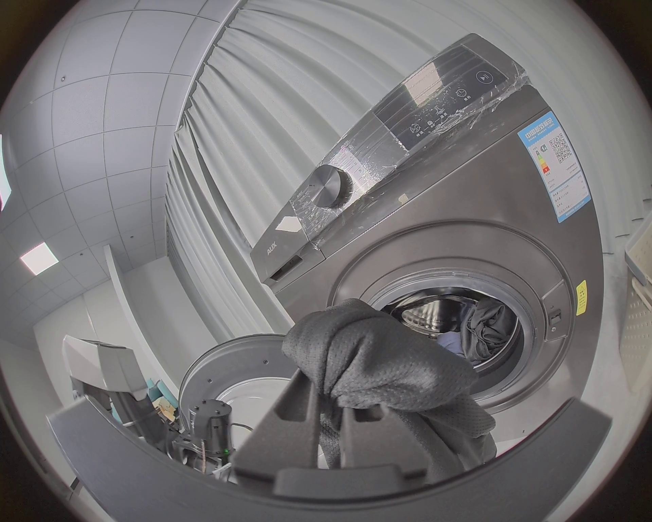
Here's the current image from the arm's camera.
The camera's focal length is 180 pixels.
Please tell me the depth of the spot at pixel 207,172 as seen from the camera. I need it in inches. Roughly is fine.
53in

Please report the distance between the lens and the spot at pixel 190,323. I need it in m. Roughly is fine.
3.06m

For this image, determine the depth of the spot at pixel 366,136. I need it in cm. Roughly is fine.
19cm

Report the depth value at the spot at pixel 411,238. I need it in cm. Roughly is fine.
22cm

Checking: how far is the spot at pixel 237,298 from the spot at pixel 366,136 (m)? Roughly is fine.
1.59m

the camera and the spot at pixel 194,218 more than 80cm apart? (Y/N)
Y

